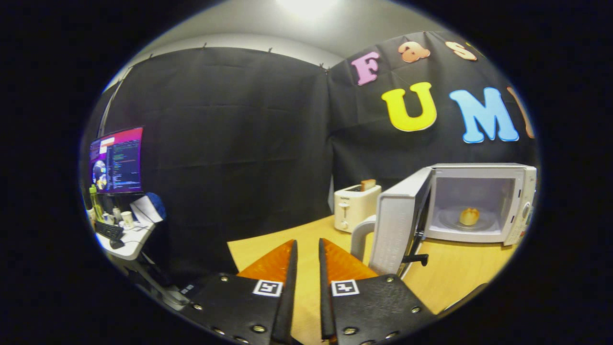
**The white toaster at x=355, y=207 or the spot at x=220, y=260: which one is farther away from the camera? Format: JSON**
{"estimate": "spot at x=220, y=260"}

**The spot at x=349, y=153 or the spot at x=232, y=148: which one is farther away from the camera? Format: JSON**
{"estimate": "spot at x=349, y=153"}

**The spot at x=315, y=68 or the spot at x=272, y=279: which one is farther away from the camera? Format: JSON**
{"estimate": "spot at x=315, y=68"}

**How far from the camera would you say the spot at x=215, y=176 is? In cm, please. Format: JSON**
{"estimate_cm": 73.3}

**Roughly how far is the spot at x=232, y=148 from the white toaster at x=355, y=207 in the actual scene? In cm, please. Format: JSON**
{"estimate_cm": 71.1}

